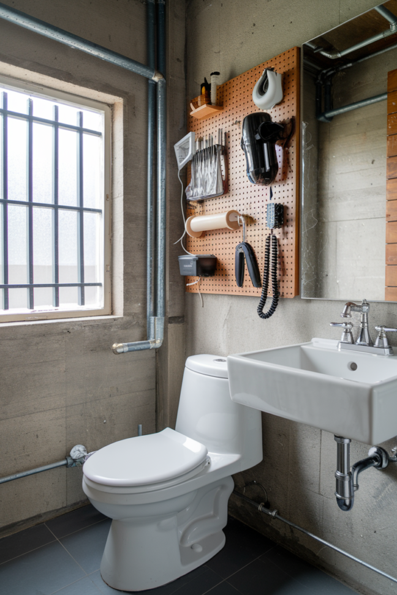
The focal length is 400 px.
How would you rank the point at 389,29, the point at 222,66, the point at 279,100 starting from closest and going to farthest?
1. the point at 389,29
2. the point at 279,100
3. the point at 222,66

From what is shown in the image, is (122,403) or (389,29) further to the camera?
(122,403)

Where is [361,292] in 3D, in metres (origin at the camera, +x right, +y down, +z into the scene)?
(0.59, -0.02, 1.45)

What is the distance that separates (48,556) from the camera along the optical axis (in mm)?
1640

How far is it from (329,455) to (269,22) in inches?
72.7

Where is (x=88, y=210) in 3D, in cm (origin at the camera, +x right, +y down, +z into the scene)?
(-59, -47, 212)

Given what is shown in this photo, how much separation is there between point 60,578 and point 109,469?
0.52 meters

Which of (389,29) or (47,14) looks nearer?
(389,29)

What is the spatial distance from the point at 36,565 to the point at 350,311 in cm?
158

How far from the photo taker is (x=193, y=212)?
218cm

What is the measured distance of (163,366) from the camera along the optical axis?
2.20 metres

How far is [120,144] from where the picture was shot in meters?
2.09

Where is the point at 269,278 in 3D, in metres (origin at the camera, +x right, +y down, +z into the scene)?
(0.31, -0.08, 1.73)

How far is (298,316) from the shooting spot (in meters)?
1.66

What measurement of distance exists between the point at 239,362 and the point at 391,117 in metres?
1.00

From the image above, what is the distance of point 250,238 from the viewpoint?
183 cm

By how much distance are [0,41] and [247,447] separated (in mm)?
2015

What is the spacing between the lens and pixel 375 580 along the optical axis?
1.42 meters

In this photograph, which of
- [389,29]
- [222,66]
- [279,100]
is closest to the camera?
[389,29]

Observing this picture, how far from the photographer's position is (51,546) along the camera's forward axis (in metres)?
1.70

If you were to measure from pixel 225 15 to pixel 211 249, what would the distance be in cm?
116

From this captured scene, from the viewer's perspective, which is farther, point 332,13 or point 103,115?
point 103,115

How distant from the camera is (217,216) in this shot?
190 centimetres
